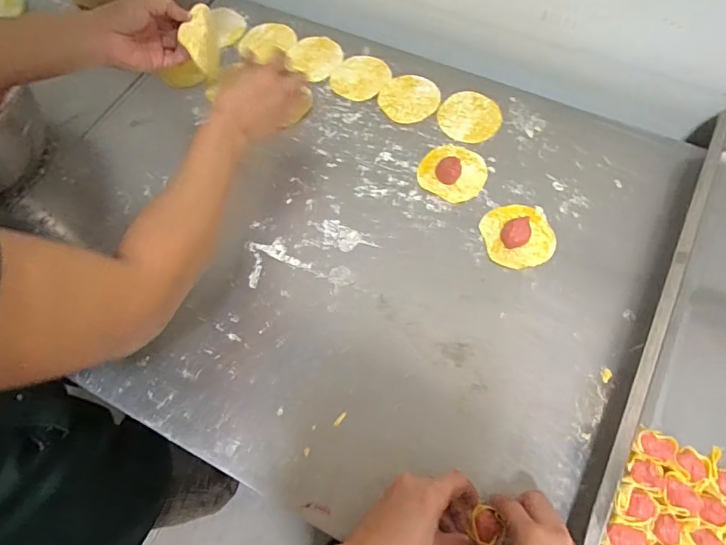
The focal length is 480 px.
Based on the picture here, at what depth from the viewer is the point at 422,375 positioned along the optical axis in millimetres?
498

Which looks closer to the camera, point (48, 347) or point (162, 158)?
point (48, 347)

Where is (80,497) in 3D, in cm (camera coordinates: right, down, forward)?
(-30.8, 24.5, 51.9)

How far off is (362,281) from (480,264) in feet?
0.457

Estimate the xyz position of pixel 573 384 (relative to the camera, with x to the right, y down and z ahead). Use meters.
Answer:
(0.216, 0.115, 0.489)

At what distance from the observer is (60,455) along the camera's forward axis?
18.81 inches

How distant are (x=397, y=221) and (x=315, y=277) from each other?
0.123m

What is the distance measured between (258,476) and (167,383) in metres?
0.139

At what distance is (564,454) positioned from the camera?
0.463m

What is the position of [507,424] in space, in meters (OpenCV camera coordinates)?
(0.145, 0.153, 0.478)

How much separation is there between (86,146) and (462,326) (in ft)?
1.722

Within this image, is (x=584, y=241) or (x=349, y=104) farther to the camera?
(x=349, y=104)

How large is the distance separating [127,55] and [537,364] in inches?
22.03

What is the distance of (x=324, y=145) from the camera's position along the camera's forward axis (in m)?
0.635

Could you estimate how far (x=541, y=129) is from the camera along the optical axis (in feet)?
2.075

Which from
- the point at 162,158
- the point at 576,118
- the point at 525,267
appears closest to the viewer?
the point at 525,267

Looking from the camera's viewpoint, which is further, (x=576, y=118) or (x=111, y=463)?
(x=576, y=118)

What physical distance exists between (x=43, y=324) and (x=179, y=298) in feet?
0.454

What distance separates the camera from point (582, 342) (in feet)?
1.661

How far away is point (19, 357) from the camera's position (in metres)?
0.282

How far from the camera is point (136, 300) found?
36.9 cm

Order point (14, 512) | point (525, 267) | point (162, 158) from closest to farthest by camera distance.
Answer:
point (14, 512) < point (525, 267) < point (162, 158)

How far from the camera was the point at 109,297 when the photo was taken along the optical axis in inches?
13.44
